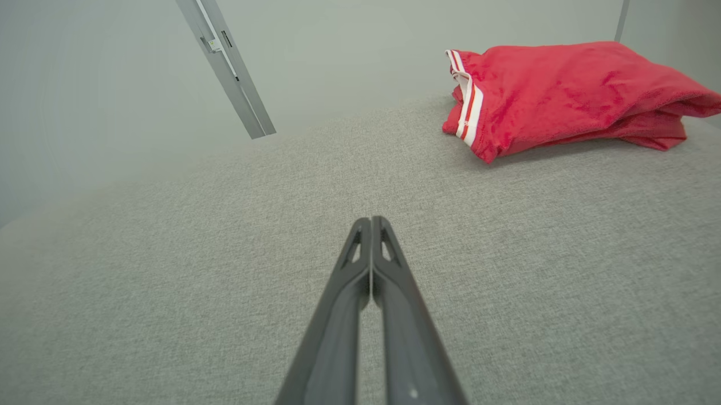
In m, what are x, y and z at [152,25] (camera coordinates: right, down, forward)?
(-0.464, -0.397, 0.609)

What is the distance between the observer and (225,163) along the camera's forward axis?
38.7 cm

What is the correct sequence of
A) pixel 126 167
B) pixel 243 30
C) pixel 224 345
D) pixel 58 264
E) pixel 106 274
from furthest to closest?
1. pixel 126 167
2. pixel 243 30
3. pixel 58 264
4. pixel 106 274
5. pixel 224 345

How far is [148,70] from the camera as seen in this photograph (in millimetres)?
664

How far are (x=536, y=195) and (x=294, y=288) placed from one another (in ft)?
0.639

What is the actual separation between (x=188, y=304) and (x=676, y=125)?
41.4 centimetres

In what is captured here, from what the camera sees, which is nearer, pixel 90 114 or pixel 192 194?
pixel 192 194

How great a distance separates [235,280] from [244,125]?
2.158ft

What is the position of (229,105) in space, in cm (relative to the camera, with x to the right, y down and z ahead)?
(-34.4, -25.4, 73.6)

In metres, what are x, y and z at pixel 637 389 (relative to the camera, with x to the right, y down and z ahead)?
(0.131, 0.088, 0.125)

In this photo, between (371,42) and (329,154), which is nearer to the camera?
(329,154)

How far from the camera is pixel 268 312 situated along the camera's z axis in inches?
7.59

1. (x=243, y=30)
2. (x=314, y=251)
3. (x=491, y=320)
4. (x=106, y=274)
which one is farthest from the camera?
(x=243, y=30)

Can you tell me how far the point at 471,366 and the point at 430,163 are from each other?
0.176 m

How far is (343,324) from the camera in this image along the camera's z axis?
0.067m

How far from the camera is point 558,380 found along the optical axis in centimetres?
13.5

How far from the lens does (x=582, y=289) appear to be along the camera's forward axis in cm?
16.1

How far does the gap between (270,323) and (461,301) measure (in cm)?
12.4

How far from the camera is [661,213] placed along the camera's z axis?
0.602 ft

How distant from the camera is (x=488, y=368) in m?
0.145

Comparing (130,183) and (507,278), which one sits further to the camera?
(130,183)

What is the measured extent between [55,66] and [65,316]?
2.439 feet

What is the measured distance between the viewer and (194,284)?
22.5cm
